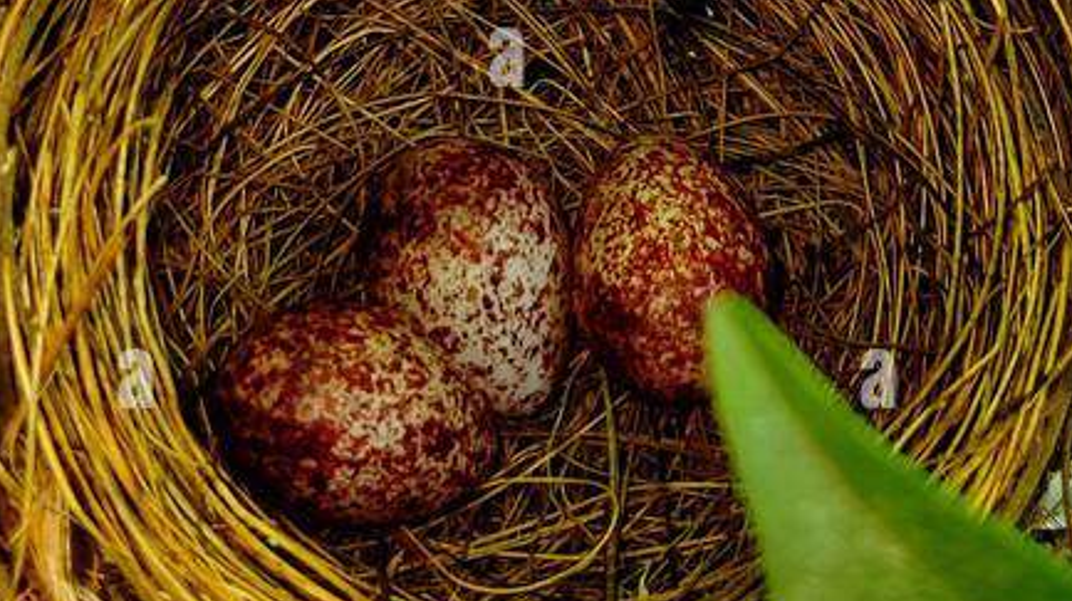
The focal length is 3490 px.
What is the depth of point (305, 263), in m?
0.329
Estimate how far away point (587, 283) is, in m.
0.314
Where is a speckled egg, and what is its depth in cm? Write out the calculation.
Location: (347, 419)
Endpoints: (214, 372), (486, 468)
Size in pixels = sqrt((486 - 214)**2 + (468 - 372)**2) = 288 px
Actual size ~ 2.5 cm
Distance = focal length * actual size / size in pixels = 3490 * 2.5 / 288 = 30.3 cm
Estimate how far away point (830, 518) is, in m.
0.161
